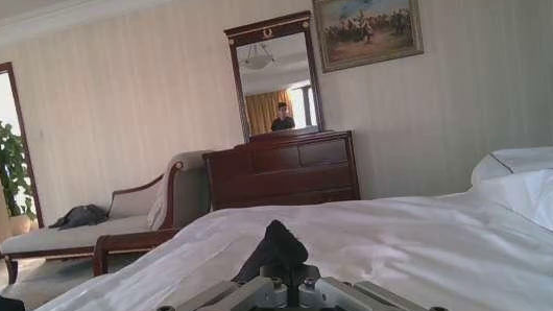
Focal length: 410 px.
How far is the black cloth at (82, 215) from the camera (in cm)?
360.6
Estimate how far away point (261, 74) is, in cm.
349.1
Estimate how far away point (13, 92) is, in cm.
419.0
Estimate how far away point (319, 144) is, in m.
3.020
